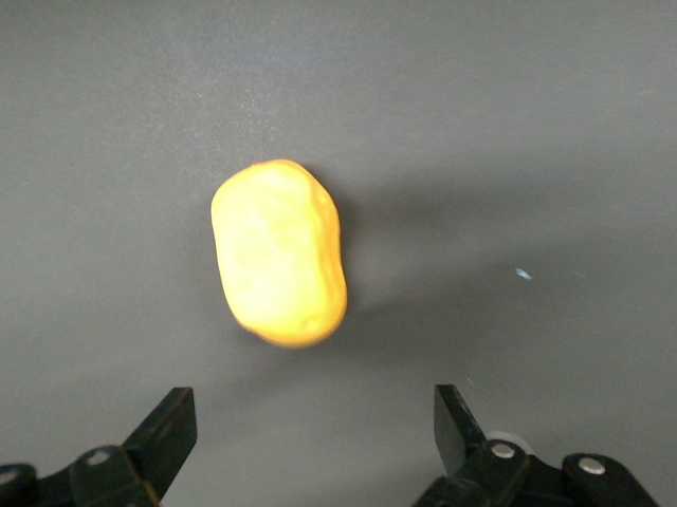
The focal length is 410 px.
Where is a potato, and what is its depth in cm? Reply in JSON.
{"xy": [273, 213], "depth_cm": 18.2}
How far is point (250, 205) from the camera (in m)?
0.182
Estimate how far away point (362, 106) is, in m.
0.216
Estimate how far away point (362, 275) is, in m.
0.237
